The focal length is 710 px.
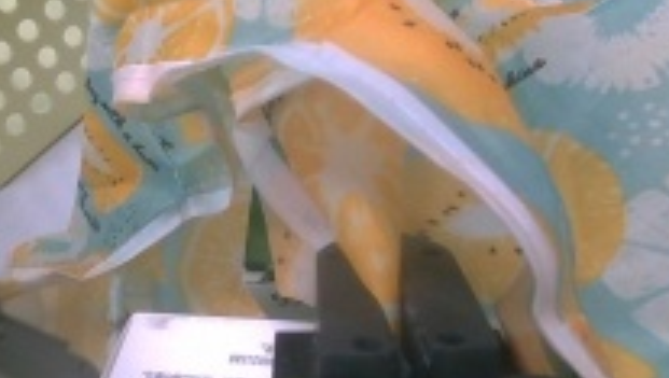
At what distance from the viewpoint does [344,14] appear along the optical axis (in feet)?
0.404

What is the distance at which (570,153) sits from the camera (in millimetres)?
184

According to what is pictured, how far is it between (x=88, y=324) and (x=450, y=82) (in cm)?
17.7

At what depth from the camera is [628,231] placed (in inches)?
6.74

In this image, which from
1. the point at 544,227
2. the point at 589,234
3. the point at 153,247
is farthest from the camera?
the point at 153,247

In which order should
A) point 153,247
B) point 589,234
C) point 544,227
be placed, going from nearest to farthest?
point 544,227, point 589,234, point 153,247

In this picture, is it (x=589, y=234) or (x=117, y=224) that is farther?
(x=117, y=224)

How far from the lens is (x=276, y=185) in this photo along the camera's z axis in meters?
0.129

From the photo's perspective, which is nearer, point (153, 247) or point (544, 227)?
point (544, 227)

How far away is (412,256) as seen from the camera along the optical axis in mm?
106

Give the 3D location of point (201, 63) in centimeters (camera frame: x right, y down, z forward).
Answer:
(-2.6, -2.5, 14.1)

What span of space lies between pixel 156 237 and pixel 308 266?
11.3 centimetres

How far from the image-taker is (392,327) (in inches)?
3.61

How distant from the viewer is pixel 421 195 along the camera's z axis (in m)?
0.114

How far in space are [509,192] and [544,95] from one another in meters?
0.105

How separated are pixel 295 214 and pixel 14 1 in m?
0.223

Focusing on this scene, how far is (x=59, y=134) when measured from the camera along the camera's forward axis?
335 millimetres

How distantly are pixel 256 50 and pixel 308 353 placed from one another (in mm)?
58

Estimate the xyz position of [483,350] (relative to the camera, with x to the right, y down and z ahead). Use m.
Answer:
(0.017, 0.018, 0.078)

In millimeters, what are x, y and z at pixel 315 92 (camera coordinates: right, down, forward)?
(-3, -16, 118)

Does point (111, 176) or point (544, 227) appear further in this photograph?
point (111, 176)

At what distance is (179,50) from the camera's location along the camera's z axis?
0.153 metres

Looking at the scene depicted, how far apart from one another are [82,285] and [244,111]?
0.469 ft
